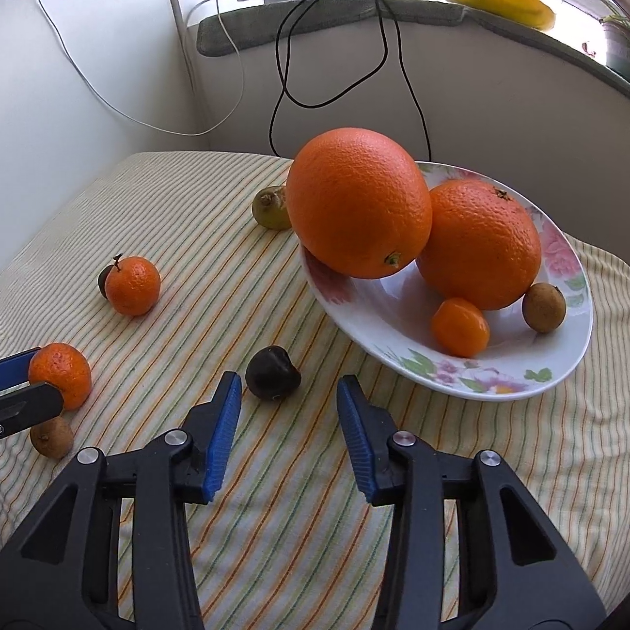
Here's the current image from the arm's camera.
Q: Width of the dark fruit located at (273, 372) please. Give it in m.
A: It's about 0.023 m across.
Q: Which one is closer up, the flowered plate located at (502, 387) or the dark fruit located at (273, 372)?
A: The flowered plate is closer.
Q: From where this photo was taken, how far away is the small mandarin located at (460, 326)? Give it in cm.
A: About 11.2 cm from the camera.
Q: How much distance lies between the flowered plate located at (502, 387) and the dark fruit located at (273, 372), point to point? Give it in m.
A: Best guess: 0.095 m.
